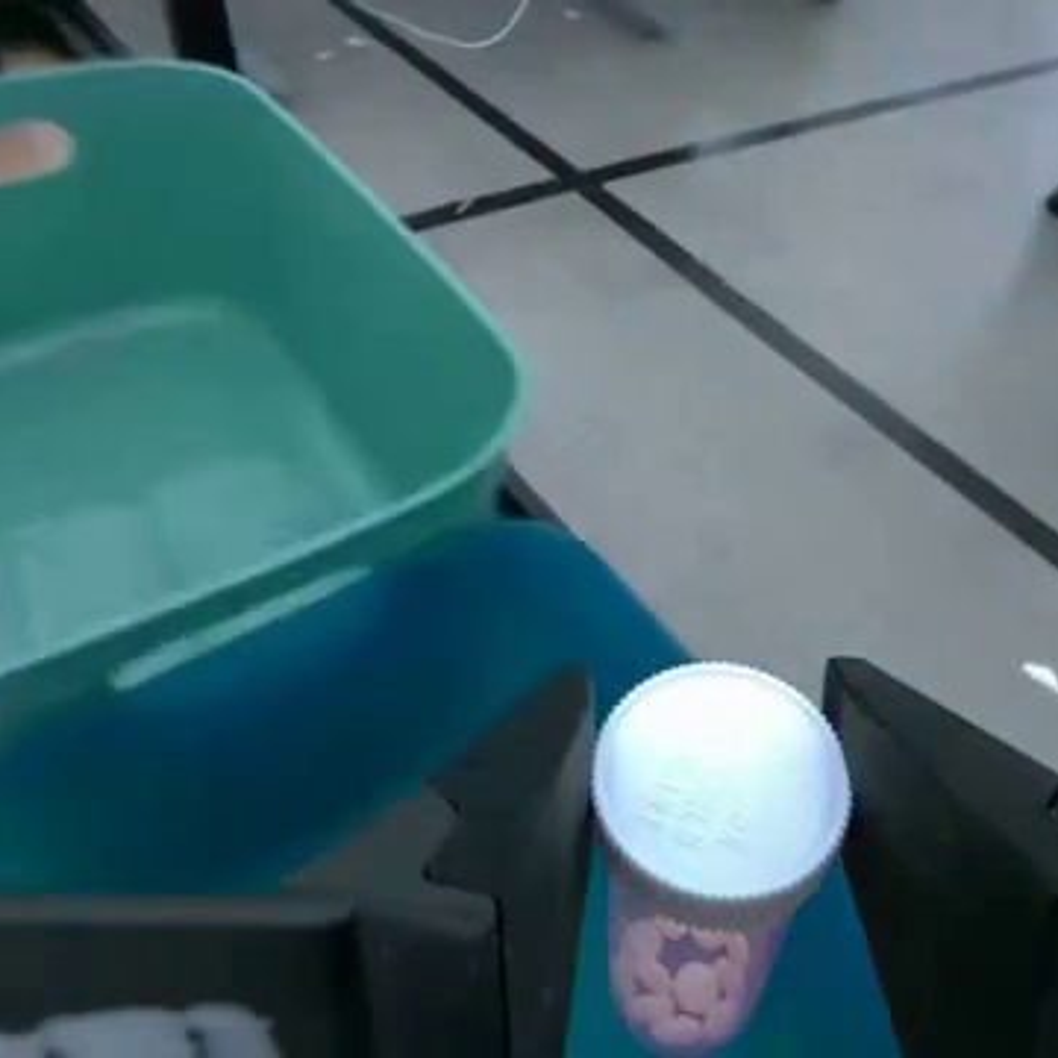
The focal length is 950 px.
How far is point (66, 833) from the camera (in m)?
0.163
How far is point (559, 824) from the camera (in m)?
0.076
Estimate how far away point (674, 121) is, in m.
2.411
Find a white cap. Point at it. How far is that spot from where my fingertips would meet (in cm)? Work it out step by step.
Where the fingertips would meet: at (703, 696), depth ≈ 10.9 cm
White cap: at (721, 780), depth ≈ 9.3 cm
Forward = object depth - fingertip depth = 9.3 - 10.9 = -1.6 cm
Right of the fingertips ≈ 0.0 cm
Down from the fingertips ≈ 0.6 cm
Total distance = √(forward² + right² + down²) = √((-1.6)² + 0.0² + 0.6²) = 1.7 cm
